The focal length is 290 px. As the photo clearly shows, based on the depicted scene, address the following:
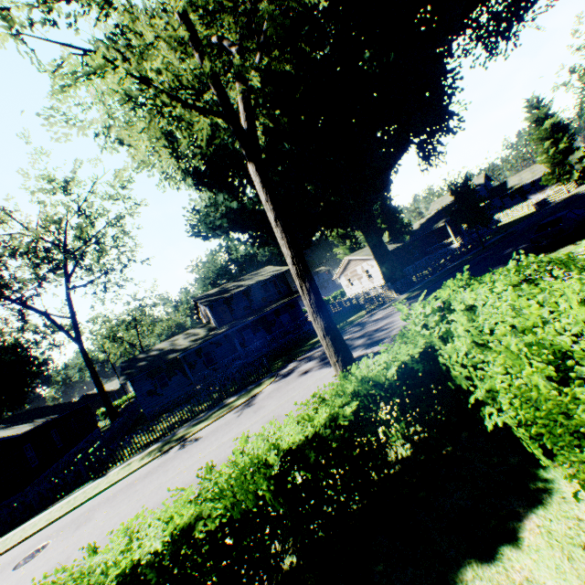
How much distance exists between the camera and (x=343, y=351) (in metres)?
9.42

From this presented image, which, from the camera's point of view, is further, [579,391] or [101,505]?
[101,505]

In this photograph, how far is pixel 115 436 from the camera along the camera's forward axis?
83.5 feet

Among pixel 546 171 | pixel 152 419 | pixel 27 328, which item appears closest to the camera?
pixel 152 419

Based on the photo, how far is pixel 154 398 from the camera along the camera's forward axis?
2923cm

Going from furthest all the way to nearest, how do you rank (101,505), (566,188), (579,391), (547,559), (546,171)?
(546,171) → (566,188) → (101,505) → (547,559) → (579,391)

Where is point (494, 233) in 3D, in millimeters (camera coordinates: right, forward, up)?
(27882, 40281, 8119)

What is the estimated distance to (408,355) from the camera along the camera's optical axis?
5.96 m

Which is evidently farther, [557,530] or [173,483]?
[173,483]

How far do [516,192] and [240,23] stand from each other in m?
59.8

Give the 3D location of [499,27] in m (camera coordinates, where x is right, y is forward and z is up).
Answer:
(15.28, 21.59, 19.54)

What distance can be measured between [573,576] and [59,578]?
19.8 feet

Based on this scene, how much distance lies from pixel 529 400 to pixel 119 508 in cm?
1414

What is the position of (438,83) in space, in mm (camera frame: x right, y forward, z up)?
(13925, 27938, 19949)

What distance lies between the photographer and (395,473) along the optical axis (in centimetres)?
502

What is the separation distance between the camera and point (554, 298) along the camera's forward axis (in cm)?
382

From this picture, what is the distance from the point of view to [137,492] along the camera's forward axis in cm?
1203

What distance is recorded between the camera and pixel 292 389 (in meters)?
15.3

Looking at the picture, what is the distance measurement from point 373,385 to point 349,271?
43.0 m

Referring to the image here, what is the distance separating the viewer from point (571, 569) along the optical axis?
3297mm

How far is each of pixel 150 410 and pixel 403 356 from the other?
30.3 metres

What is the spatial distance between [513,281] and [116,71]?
444 inches

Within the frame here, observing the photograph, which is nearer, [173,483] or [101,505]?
[173,483]
